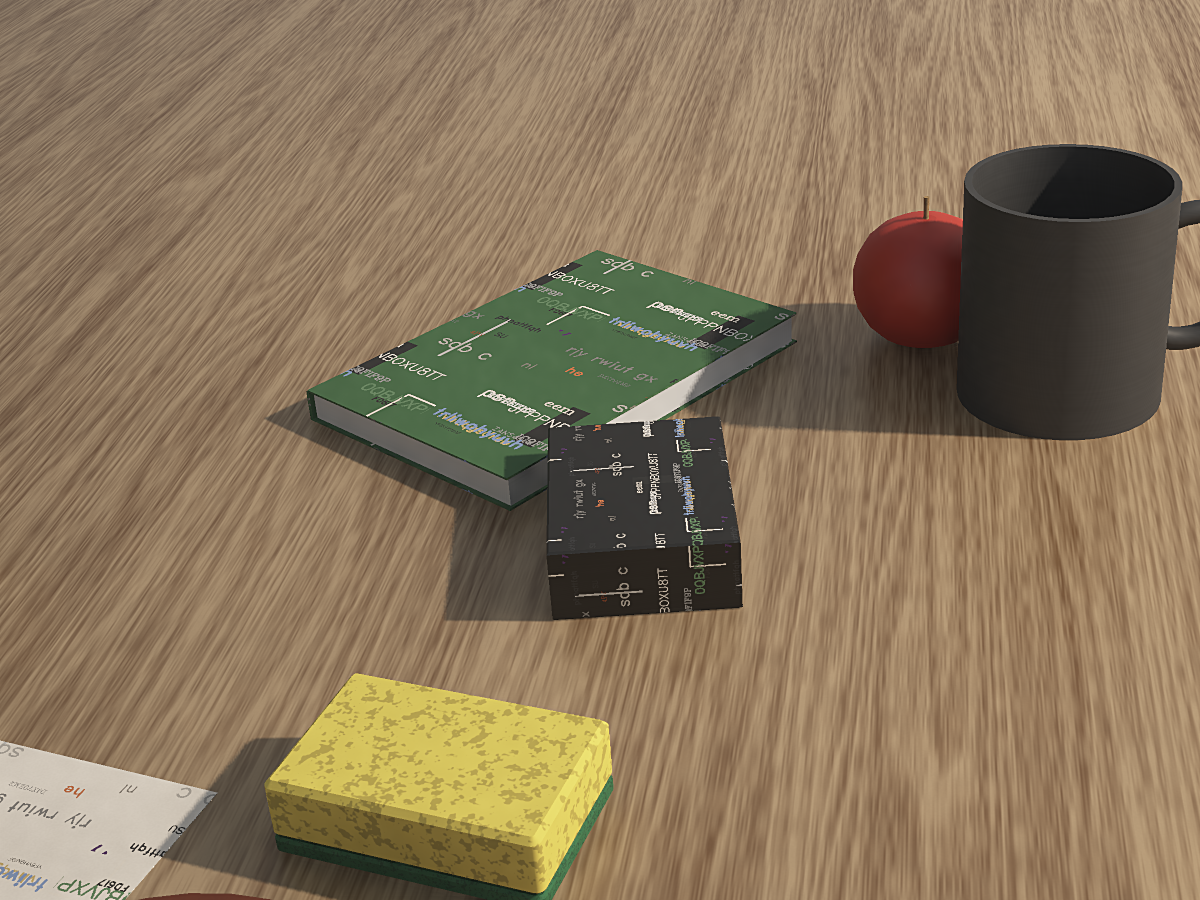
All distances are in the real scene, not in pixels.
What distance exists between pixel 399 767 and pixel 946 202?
54.2 cm

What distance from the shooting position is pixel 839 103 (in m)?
1.106

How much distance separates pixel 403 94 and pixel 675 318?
436 mm

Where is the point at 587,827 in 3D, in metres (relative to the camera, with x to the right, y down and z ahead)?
(-0.004, 0.115, 0.538)

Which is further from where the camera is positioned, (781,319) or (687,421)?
(781,319)

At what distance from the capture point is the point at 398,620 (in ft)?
2.123

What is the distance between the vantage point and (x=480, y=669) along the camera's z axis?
0.618 meters

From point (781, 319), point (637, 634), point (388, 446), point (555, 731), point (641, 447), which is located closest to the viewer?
point (555, 731)

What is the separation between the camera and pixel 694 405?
0.775 meters

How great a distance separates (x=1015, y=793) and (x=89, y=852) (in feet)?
0.940

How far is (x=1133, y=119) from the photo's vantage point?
1.047 metres

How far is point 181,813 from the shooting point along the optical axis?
0.562 metres

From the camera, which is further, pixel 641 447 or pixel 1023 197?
pixel 1023 197

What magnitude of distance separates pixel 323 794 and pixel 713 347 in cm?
33.1

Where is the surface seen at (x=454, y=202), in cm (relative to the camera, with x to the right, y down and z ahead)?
(-8.3, -14.0, 100.4)

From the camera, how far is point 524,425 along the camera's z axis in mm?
738

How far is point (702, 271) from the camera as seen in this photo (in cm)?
89.8
